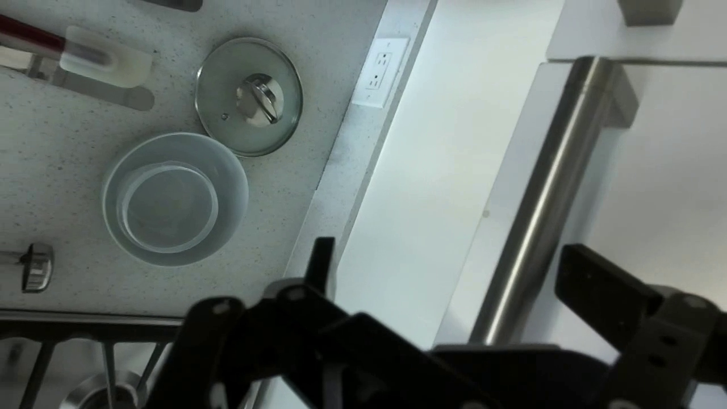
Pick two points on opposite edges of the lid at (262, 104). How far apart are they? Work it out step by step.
Physical size ≈ 17.0 cm
Edges: (203, 62), (295, 128)
Size in pixels = sqrt((295 - 203)^2 + (128 - 62)^2) = 113 px
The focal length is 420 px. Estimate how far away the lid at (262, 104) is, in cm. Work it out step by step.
Depth = focal length * physical size / size in pixels = 420 * 17.0 / 113 = 63.2 cm
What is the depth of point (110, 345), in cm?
54.8
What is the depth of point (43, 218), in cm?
49.4
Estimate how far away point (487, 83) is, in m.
0.61
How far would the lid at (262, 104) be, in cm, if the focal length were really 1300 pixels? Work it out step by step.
Depth = focal length * physical size / size in pixels = 1300 * 17.0 / 113 = 195.6 cm
